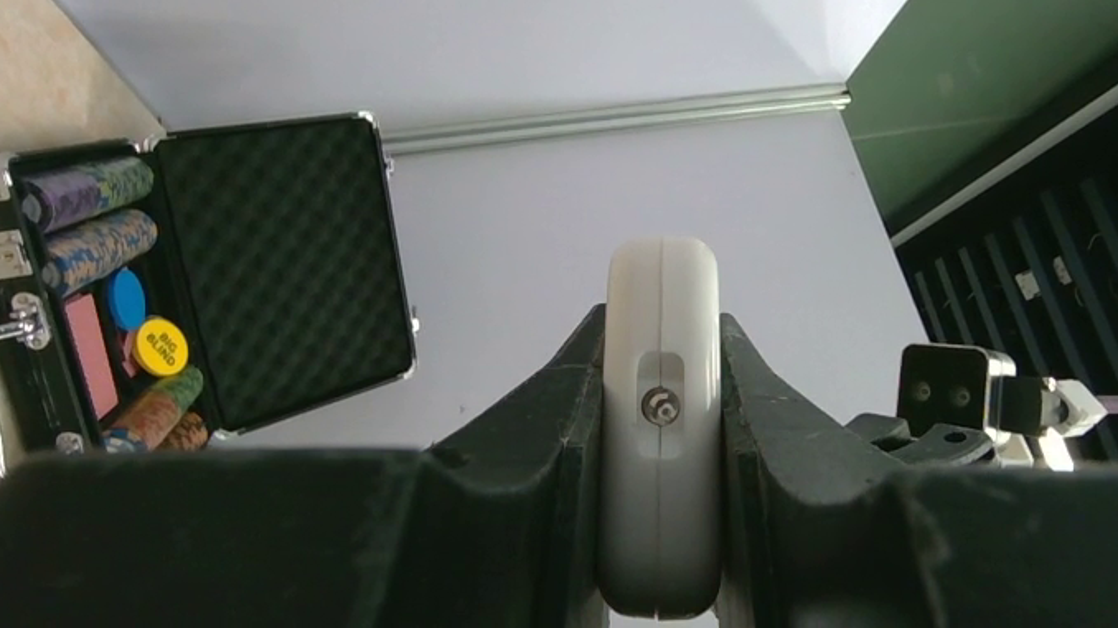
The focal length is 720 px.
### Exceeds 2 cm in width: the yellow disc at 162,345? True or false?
true

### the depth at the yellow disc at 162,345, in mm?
roughly 612 mm

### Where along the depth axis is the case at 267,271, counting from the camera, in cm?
roughly 71.2 cm

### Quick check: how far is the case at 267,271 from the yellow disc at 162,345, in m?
roughly 0.122 m

